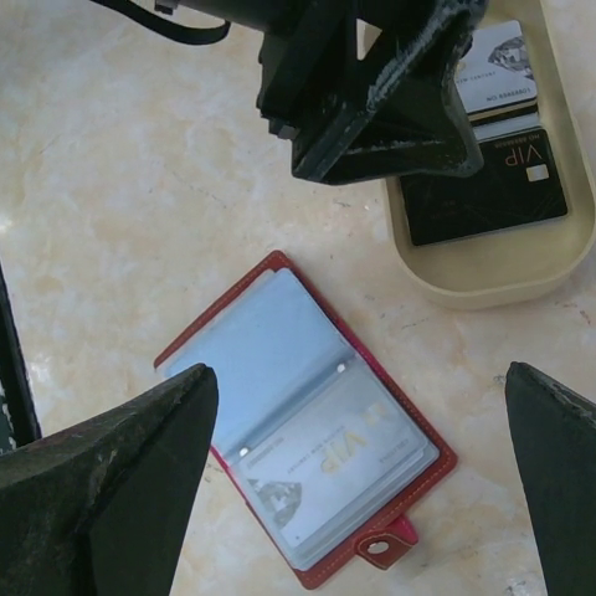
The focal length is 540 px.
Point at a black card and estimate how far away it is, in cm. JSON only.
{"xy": [512, 195], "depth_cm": 29.4}
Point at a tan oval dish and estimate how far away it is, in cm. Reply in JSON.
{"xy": [497, 267], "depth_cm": 29.6}
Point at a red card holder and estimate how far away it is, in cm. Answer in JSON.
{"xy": [384, 539], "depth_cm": 24.5}
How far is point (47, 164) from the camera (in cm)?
37.6
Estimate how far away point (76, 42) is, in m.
0.399
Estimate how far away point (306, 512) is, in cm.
27.4
